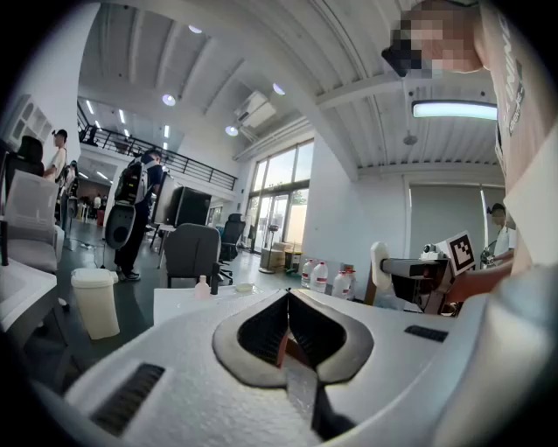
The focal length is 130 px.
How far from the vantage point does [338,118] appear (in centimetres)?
124.7

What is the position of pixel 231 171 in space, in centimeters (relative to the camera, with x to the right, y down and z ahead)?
(-185.3, -201.6, 482.4)

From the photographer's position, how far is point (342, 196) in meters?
2.294

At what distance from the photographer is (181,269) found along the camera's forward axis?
2.056ft

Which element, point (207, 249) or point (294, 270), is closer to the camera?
point (207, 249)

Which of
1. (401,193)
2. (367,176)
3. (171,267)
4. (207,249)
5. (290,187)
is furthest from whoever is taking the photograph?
(290,187)

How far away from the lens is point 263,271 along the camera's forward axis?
92.72 inches

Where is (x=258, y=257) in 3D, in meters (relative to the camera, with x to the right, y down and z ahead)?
(-0.573, 0.950, 3.589)

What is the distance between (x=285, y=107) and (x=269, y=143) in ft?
3.939

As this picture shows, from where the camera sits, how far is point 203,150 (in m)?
4.013

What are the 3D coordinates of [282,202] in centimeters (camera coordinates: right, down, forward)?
(10.5, -56.4, 351.8)

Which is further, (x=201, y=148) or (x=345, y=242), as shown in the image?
(x=201, y=148)

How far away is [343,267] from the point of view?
200.6cm

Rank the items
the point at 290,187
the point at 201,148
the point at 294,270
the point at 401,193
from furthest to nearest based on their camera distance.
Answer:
1. the point at 201,148
2. the point at 290,187
3. the point at 294,270
4. the point at 401,193

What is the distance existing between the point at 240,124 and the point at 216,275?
4796mm

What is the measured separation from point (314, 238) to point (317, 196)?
34.29 inches

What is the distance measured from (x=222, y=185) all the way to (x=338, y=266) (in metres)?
4.541

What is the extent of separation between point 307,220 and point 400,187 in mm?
1787

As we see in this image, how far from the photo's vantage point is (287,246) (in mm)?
2850

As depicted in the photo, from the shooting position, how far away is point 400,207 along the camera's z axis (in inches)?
63.44

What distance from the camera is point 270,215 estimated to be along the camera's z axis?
3.716 m

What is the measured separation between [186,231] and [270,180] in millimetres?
3718

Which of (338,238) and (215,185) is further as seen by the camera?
(215,185)
